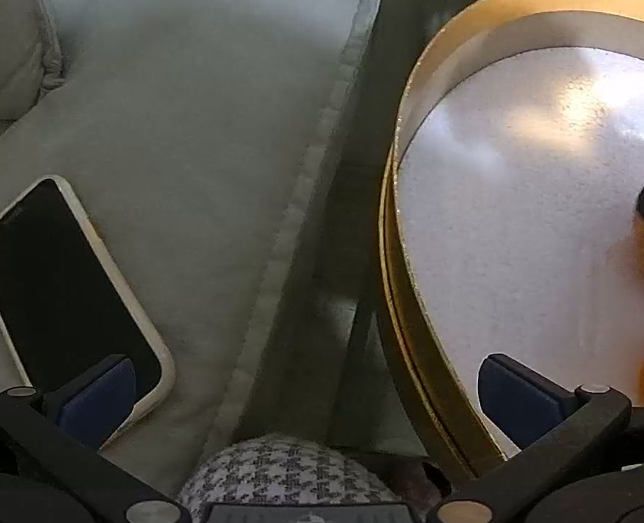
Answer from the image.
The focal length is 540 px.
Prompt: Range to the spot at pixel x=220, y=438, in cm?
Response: about 24.7 centimetres

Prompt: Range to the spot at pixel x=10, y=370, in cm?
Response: about 25.2 centimetres

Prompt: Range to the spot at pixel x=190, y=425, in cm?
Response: about 24.4 centimetres

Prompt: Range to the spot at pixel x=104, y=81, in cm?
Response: about 33.5 centimetres

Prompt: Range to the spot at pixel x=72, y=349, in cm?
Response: about 24.8 centimetres

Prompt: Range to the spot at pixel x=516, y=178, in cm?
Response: about 28.1 centimetres

